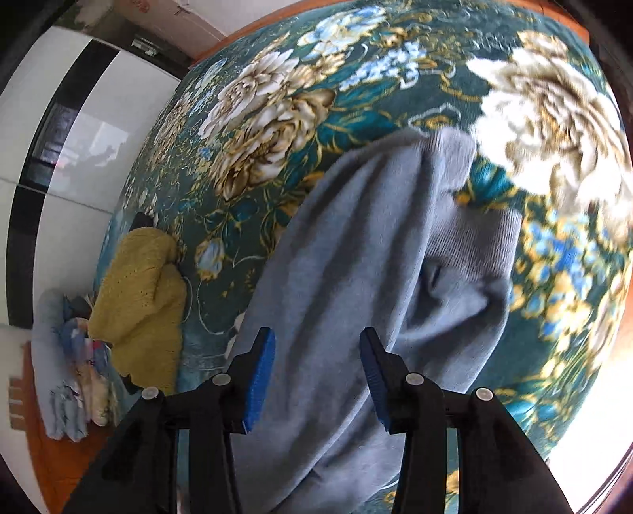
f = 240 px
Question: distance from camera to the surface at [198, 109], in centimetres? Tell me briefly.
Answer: The camera is separated from the surface at [198, 109] by 53.5 centimetres.

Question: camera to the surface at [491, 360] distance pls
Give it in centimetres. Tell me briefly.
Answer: From the viewpoint of this photo, the surface at [491, 360] is 13.5 centimetres away.

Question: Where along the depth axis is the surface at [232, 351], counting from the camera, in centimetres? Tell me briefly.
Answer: The range from the camera to the surface at [232, 351] is 26.0 centimetres.

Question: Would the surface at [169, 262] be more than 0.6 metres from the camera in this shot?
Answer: No

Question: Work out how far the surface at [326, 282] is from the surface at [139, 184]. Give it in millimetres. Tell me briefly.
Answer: The distance from the surface at [326, 282] to the surface at [139, 184] is 953 millimetres.

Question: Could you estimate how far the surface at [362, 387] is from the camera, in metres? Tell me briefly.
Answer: Relative to the camera, the surface at [362, 387] sits at a depth of 0.157 metres.

